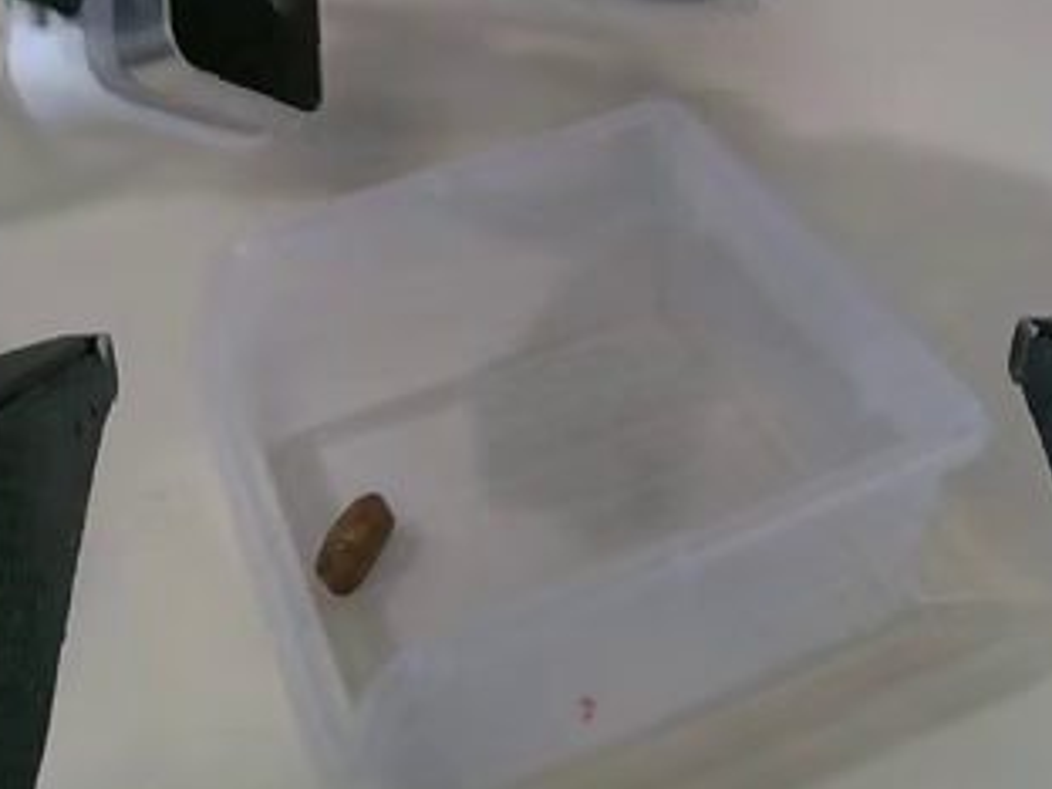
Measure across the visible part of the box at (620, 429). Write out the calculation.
Real size ≈ 12.1 cm
Edge pixels: (249, 557), (905, 331)
Size in the image = sqrt((905 - 249)^2 + (557 - 331)^2) = 694 px
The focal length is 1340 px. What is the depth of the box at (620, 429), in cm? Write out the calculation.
Distance = focal length * real size / size in the image = 1340 * 12.1 / 694 = 23.4 cm
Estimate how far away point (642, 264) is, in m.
0.297
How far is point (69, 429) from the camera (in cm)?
9.6
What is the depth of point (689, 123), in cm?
28.1
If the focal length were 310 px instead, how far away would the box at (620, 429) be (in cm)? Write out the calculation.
Distance = focal length * real size / size in the image = 310 * 12.1 / 694 = 5.4 cm
